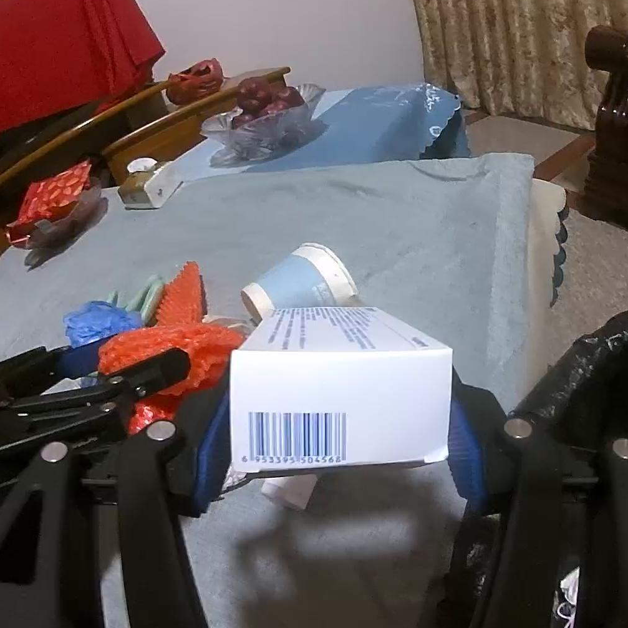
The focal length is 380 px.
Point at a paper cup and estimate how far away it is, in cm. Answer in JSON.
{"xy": [312, 277], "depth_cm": 29.0}
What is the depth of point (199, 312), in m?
0.325
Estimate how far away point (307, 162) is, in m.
0.640
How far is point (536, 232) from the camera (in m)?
0.345
